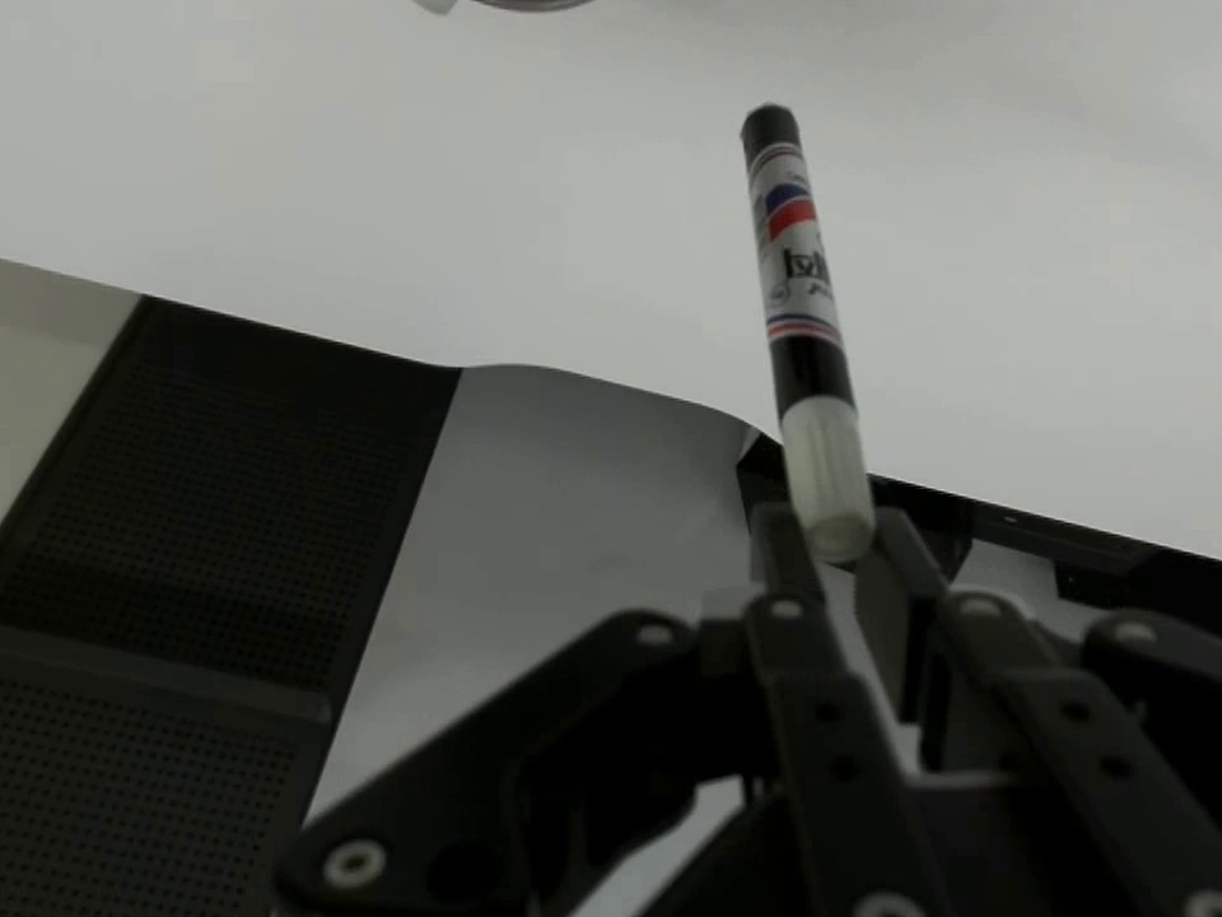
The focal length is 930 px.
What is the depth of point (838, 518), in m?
0.160
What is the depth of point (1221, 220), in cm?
43.4
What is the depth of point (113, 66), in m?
0.451
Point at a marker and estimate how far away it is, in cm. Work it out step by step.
Location: (802, 280)
Opposite edges: (768, 341), (840, 330)
Size in the image = √((840 - 768)² + (341 - 330)²) = 73 px
True size ≈ 1.4 cm
Depth = focal length · true size / size in the image = 930 · 1.4 / 73 = 17.8 cm
